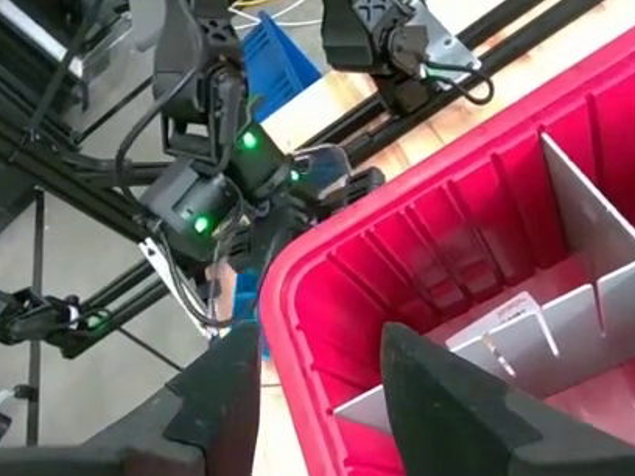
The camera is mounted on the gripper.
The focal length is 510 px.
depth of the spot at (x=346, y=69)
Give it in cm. It's roughly 56.6 cm from the lens.
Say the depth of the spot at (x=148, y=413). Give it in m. It's roughly 0.064 m from the lens.
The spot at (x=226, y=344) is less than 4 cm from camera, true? No.
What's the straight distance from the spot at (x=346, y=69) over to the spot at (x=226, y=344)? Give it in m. I get 0.519 m.
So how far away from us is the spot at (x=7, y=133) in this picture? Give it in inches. The depth is 18.6 in.
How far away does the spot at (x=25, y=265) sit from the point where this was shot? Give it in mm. Approximately 2387 mm.
